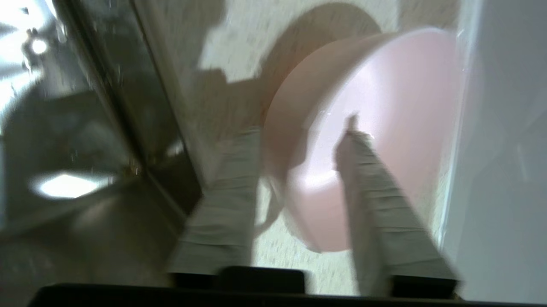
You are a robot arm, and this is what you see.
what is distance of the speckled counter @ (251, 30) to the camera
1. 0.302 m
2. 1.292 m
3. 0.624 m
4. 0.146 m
4
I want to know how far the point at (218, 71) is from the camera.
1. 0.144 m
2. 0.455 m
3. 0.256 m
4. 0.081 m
1
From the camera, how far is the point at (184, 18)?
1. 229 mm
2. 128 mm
2
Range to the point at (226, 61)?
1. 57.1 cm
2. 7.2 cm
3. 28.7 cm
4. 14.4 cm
4
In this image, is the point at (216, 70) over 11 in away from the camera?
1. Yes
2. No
2
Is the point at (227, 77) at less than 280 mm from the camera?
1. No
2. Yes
2
